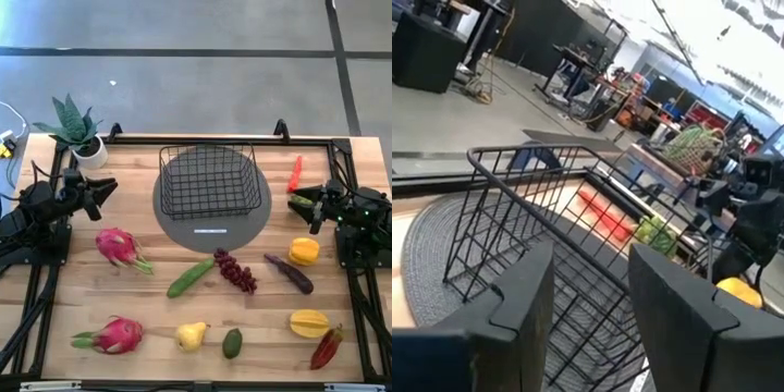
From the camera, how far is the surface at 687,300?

0.2 feet, roughly.

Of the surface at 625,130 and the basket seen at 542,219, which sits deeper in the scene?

The surface at 625,130 is farther.

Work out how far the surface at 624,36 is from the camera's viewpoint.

Its depth is about 16.9 feet.

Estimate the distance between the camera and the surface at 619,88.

It's 17.2 feet away.

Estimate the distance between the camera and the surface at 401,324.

Around 0.8 feet.

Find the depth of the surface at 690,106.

Approximately 16.7 feet.

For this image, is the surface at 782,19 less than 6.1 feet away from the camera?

no

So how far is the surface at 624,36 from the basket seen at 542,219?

About 17.9 feet, straight-line.

